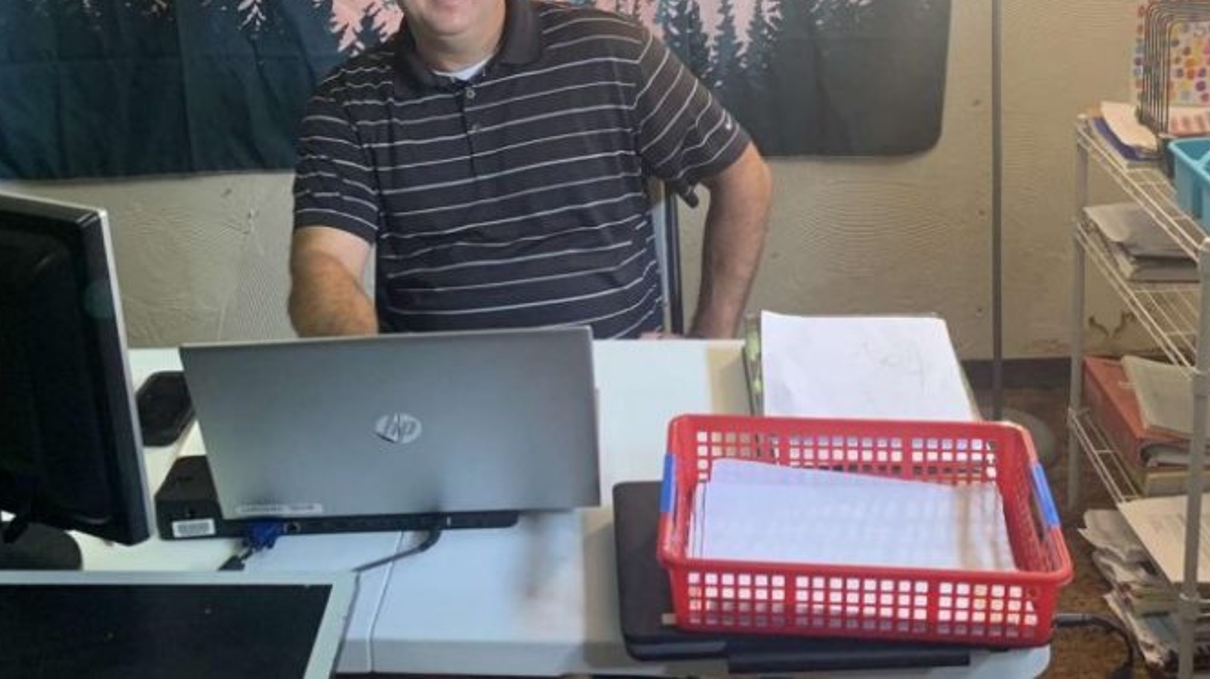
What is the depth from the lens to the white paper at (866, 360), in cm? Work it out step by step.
Opposite edges: (756, 364), (963, 370)
True size across the line of sight ≈ 22.6 cm
Apparent size = sqrt((963 - 756)^2 + (370 - 364)^2) = 207 px
Focal length ≈ 1380 px
Distance from the camera = focal length * true size / apparent size = 1380 * 22.6 / 207 = 150.7 cm
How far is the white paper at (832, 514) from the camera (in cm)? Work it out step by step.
Opposite edges: (694, 508), (1007, 527)
True size across the line of sight ≈ 27.3 cm
Apparent size = sqrt((1007 - 694)^2 + (527 - 508)^2) = 314 px
Distance from the camera = focal length * true size / apparent size = 1380 * 27.3 / 314 = 120.0 cm
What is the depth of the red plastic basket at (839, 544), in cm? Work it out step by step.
Opposite edges: (656, 536), (1068, 546)
True size across the line of sight ≈ 33.0 cm
Apparent size = sqrt((1068 - 656)^2 + (546 - 536)^2) = 412 px
Distance from the camera = focal length * true size / apparent size = 1380 * 33.0 / 412 = 110.5 cm
